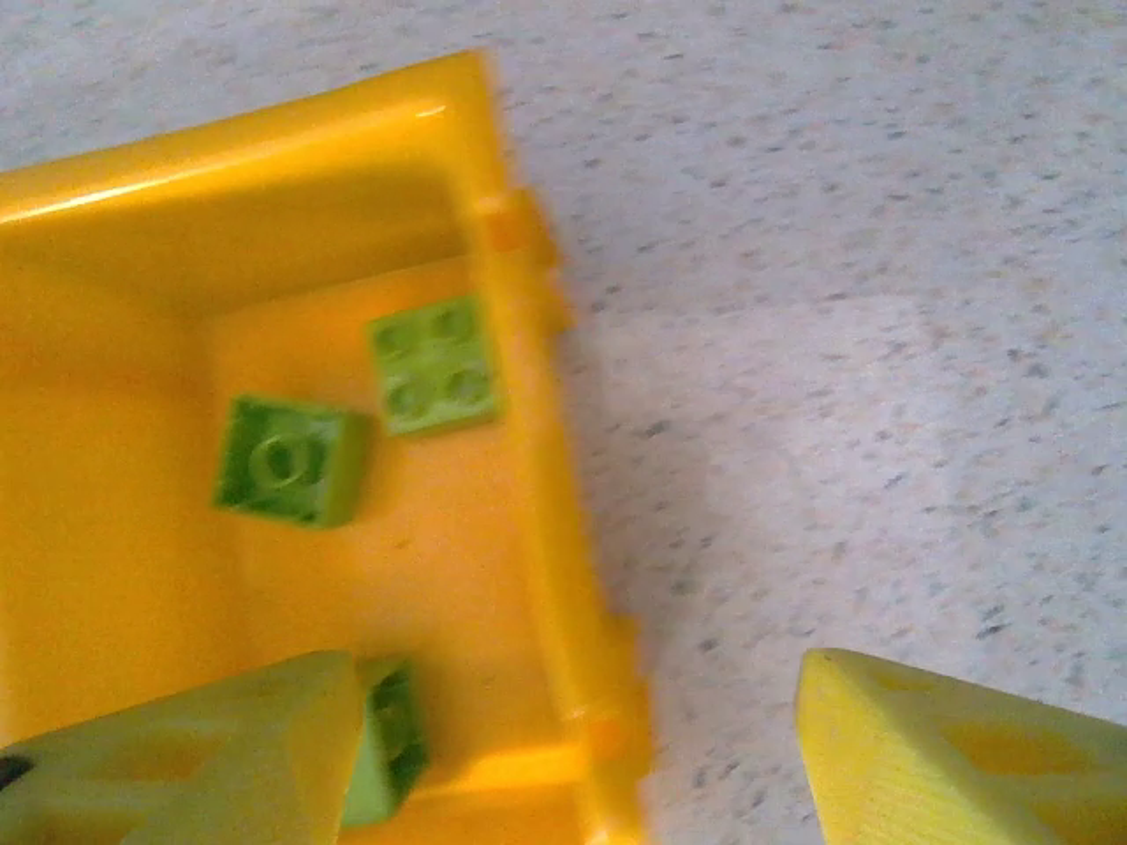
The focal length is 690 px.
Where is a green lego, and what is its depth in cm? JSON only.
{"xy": [294, 456], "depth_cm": 18.3}
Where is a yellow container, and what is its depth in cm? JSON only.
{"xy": [185, 271], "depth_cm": 17.0}
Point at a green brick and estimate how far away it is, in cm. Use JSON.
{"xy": [393, 757], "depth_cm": 17.1}
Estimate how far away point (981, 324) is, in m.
0.183
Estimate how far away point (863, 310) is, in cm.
18.7
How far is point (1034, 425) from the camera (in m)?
0.180
